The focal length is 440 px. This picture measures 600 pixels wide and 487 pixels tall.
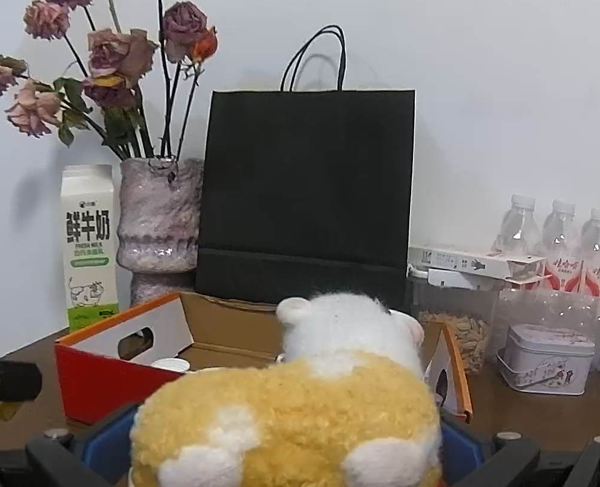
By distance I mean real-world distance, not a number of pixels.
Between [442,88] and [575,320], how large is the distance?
1.183 ft

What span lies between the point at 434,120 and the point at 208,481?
0.584 m

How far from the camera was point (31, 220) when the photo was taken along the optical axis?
730 millimetres

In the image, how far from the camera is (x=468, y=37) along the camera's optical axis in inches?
21.80

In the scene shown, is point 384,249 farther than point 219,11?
No

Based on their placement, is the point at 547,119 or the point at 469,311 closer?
the point at 469,311

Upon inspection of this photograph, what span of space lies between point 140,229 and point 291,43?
342 mm

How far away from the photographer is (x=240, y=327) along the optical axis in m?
0.524

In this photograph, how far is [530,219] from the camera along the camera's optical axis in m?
0.535

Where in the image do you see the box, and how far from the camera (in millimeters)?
(121, 371), 305 millimeters

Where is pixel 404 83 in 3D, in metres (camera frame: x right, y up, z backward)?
(0.145, 0.225, -0.581)

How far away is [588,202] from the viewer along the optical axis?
0.537m

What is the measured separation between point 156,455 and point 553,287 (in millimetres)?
561

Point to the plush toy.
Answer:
(288, 438)

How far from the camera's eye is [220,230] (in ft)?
1.762

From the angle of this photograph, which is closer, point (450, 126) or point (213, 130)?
point (213, 130)

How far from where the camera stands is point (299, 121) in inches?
20.04

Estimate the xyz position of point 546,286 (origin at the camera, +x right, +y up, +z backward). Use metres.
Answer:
(0.320, -0.046, -0.512)

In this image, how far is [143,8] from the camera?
648 mm
